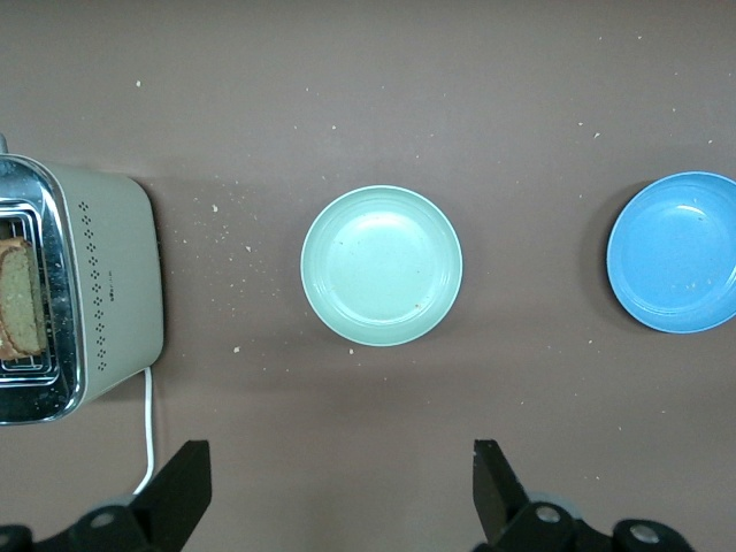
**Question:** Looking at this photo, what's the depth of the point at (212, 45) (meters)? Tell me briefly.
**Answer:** Somewhere near 0.541 m.

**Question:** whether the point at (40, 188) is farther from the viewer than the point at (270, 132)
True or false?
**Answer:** false

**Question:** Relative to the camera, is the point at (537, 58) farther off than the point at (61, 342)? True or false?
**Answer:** true

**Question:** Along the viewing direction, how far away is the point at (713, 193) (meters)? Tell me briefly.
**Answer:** About 0.545 m.

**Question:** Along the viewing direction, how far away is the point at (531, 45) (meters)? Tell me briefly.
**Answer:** The point at (531, 45) sits about 0.536 m away.

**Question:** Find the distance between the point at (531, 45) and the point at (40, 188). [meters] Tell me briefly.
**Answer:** The distance is about 0.546 m.

